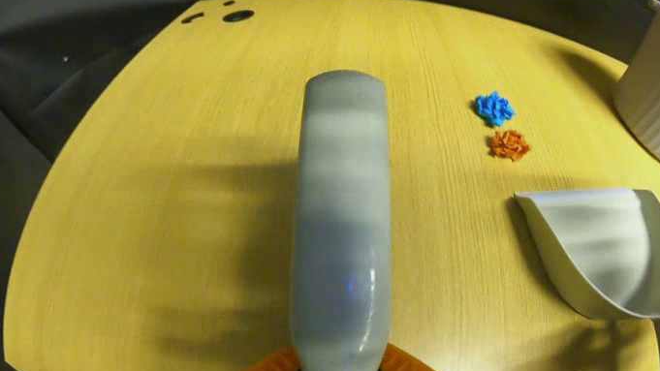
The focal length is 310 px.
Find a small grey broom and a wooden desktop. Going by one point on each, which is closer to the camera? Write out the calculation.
Small grey broom: pixel (341, 218), depth: about 10.8 cm
Wooden desktop: pixel (157, 199), depth: about 23.7 cm
Depths: 10.8 < 23.7
Answer: small grey broom
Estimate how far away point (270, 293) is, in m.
0.202
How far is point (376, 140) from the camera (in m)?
0.122
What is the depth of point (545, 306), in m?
0.196
